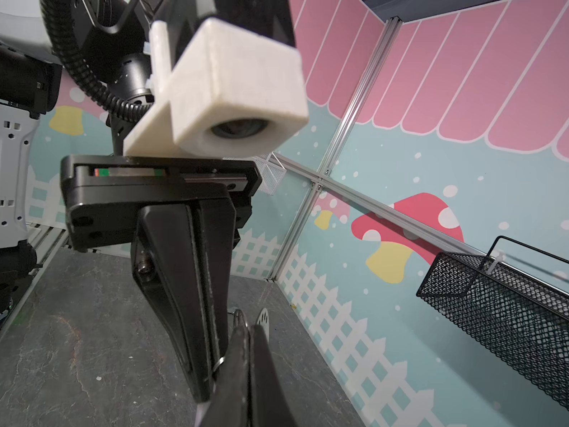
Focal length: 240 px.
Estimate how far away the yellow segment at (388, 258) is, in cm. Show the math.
Real span ≈ 9.6 cm
Edge pixels: (381, 278), (394, 242)
Apparent span = √((394 − 381)² + (278 − 242)²) = 38 px
Distance = focal length × real span / apparent span = 240 × 9.6 / 38 = 60.6 cm
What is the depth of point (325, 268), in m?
0.808
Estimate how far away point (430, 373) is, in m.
0.503
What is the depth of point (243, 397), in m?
0.063
